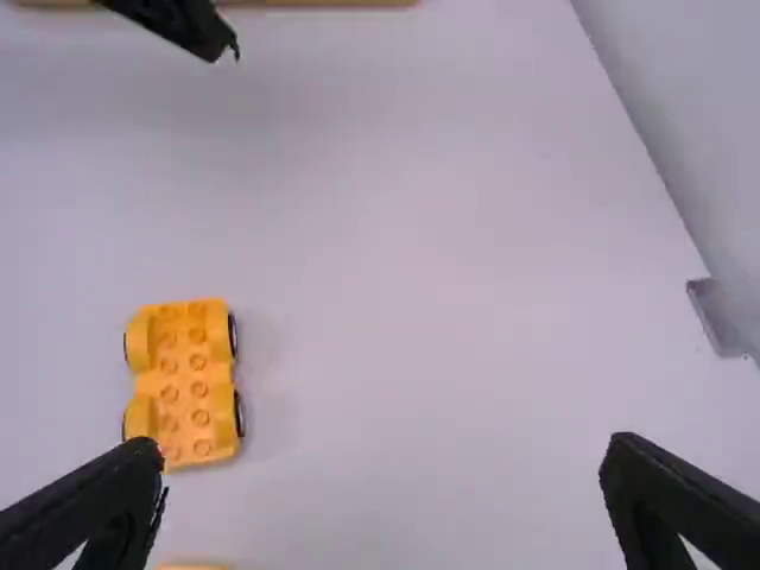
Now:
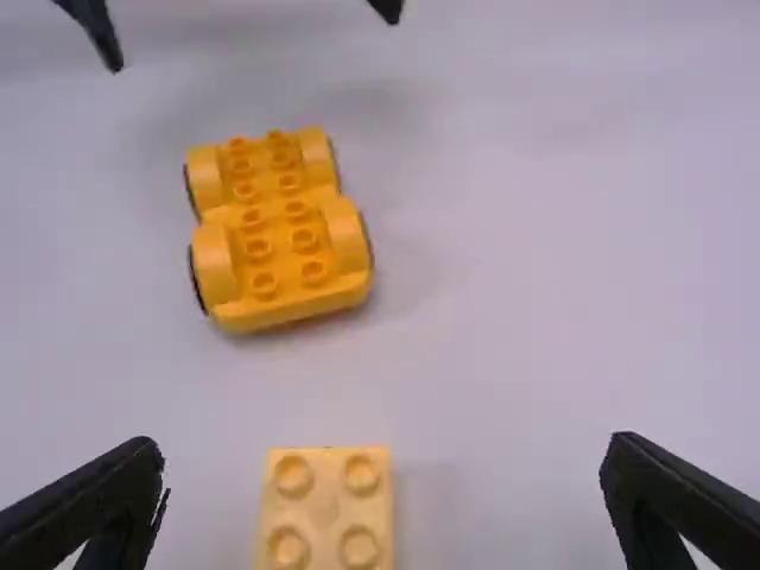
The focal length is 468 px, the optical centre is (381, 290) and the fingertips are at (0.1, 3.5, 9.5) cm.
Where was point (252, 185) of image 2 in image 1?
[171, 358]
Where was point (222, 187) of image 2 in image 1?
[149, 358]
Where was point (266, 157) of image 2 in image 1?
[184, 331]
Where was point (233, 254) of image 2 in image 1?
[151, 426]
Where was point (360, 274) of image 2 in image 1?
[228, 449]
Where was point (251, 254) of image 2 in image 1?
[164, 424]
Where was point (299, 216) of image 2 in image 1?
[199, 395]
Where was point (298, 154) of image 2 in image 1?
[206, 332]
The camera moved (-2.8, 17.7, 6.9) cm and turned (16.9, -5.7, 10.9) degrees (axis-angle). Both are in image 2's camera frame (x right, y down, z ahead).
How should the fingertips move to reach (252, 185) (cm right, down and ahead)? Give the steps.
Same point in image 1: (171, 358)
Lens distortion: small
Without the rotation = (171, 358) rotated by (-16.9, 5.7, -10.9) degrees = (237, 542)
Shift in y = 542 - 185 = 357 px
Pixels from centre = 542 - 290 = 252 px
Depth = (focal length * move down - pixels from centre * move ahead) / shift = (468 * 17.7 - 252 * 6.9) / 357 = (8283.6 - 1738.8) / 357 = 6544.8 / 357 = 18.3 cm
Right of the camera = (x - centre x) * depth / focal length = (252 - 381) * 18.3 / 468 = -5.0 cm
Down from the camera = (y - centre y) * depth / focal length = (185 - 290) * 18.3 / 468 = -4.1 cm
From the fingertips = (right, down, depth) - fingertips = (-5.0, -4.1, 18.3) - (0.1, 3.5, 9.5) = (-5.1, -7.6, 8.8) cm
If I closed now, would that point be between the fingertips? no
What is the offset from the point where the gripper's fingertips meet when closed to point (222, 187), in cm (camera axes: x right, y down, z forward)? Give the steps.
Same point in image 1: (149, 358)
Lens distortion: small
Without the rotation = (149, 358) rotated by (-16.9, 5.7, -10.9) degrees = (215, 545)
Shift in y = 545 - 187 = 358 px
Pixels from centre = 545 - 290 = 255 px
Depth = (focal length * move down - pixels from centre * move ahead) / shift = (468 * 17.7 - 255 * 6.9) / 358 = (8283.6 - 1759.5) / 358 = 6524.1 / 358 = 18.2 cm
Right of the camera = (x - centre x) * depth / focal length = (222 - 381) * 18.2 / 468 = -6.2 cm
Down from the camera = (y - centre y) * depth / focal length = (187 - 290) * 18.2 / 468 = -4.0 cm
From the fingertips = (right, down, depth) - fingertips = (-6.2, -4.0, 18.2) - (0.1, 3.5, 9.5) = (-6.3, -7.5, 8.7) cm
If I closed now, would that point be between the fingertips? no
